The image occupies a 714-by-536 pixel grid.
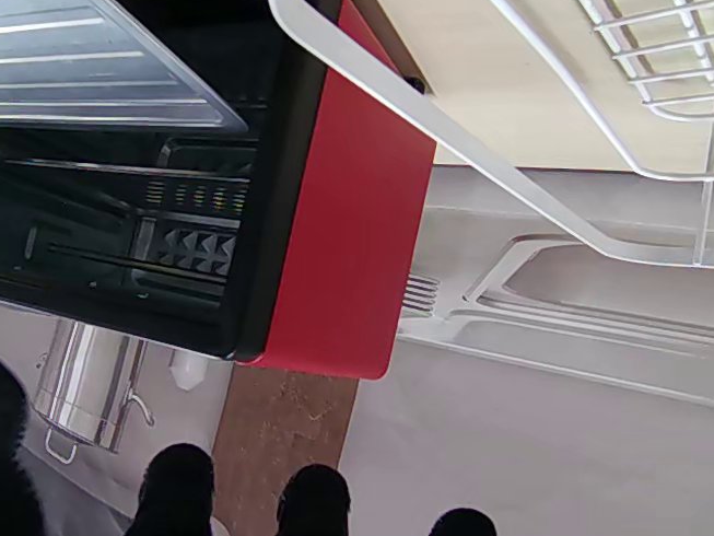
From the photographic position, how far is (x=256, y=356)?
24.3 cm

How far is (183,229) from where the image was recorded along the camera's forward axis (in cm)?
27.7

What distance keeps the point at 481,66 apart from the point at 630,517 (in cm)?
34.5

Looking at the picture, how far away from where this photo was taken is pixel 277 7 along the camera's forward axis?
0.14 meters

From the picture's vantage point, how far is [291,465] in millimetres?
563

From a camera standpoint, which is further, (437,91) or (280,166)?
(437,91)

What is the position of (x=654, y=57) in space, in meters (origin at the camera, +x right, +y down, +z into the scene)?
(0.146, -0.103, 0.313)

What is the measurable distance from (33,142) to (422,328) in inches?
13.44

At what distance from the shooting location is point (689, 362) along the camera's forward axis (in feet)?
1.51

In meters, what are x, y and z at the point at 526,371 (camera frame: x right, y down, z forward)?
(0.141, 0.088, 0.509)

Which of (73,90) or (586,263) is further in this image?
(586,263)

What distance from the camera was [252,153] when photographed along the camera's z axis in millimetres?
264

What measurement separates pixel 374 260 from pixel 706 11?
0.605 ft

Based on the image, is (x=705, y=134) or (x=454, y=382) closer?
(x=705, y=134)

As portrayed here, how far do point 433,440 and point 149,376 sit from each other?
34.2 cm

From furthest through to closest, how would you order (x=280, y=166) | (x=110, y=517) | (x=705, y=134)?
(x=110, y=517), (x=705, y=134), (x=280, y=166)

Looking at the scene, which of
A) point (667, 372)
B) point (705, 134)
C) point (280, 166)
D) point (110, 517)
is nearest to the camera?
point (280, 166)

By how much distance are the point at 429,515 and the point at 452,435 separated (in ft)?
0.24

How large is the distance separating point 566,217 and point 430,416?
285 millimetres

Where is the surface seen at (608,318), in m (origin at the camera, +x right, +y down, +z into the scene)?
(0.197, 0.041, 0.484)

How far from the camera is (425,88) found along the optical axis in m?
0.40

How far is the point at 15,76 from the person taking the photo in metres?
0.29

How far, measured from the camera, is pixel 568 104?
1.270ft
